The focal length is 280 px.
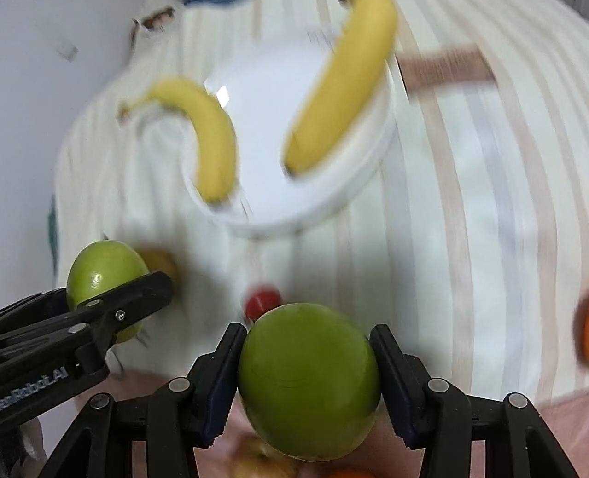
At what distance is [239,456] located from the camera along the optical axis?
17.4cm

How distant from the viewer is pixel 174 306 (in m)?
0.229

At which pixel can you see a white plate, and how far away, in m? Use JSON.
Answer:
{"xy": [264, 142], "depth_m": 0.242}

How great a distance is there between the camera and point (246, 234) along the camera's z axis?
0.747 feet

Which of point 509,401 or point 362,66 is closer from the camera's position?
point 509,401

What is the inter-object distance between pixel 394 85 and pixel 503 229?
0.430 feet

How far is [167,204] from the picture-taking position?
0.845 feet

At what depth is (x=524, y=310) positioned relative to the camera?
4.53 inches

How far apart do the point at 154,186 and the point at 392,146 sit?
226mm

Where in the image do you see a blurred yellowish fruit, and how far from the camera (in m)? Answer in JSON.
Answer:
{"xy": [162, 262], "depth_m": 0.231}

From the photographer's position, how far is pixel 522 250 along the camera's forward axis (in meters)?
0.122

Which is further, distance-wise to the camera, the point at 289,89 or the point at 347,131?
the point at 289,89

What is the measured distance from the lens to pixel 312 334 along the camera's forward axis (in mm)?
85

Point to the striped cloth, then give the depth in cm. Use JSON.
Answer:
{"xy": [471, 221], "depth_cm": 14.1}

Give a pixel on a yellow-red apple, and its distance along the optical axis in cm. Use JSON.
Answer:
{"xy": [264, 474], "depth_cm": 15.7}

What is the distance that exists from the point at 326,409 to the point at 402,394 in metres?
0.023

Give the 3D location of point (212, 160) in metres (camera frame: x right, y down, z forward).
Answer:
(-0.071, -0.068, 0.235)

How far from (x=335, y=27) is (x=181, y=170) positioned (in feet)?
0.703

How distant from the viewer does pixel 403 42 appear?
0.618ft

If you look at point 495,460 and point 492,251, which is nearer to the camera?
point 495,460

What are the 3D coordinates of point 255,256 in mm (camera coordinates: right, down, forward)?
(-30, 13, 218)
